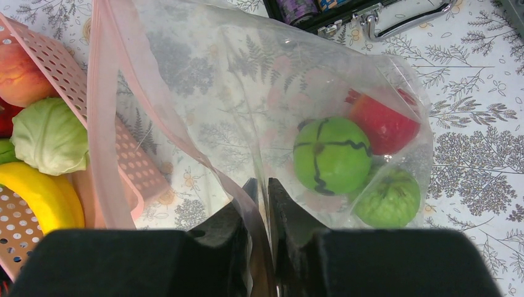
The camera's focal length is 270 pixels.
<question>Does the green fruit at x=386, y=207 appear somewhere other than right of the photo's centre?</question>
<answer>no</answer>
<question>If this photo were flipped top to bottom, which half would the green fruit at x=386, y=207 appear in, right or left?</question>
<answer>right</answer>
